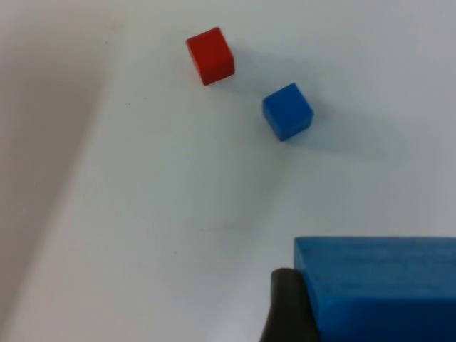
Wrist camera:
Q1. Width across the red cube @ (212, 57), please. [centimetres] Answer in JSON.
A1. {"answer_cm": 3.0}

Q2. What's the distance from my viewpoint to the small blue cube @ (288, 114)? [centimetres] Answer in JSON.
A2. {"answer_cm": 33.2}

Q3. What's the small blue cube @ (288, 114)'s width? [centimetres] Answer in JSON.
A3. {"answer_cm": 3.4}

